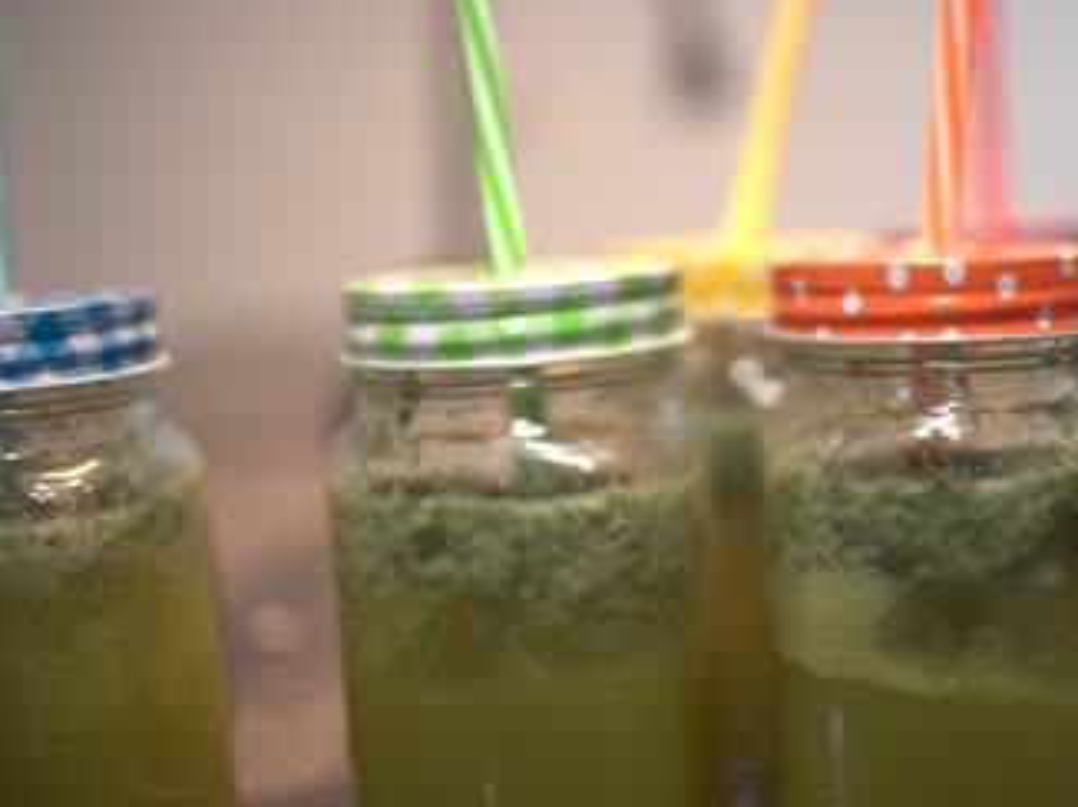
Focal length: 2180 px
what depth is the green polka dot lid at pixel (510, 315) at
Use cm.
Depth: 46.0 cm.

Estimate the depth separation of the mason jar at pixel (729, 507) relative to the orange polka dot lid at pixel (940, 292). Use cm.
Just about 9.9 cm.

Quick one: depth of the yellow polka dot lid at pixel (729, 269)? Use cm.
The depth is 54.6 cm.

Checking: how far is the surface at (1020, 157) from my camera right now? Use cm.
Estimated at 62.9 cm.

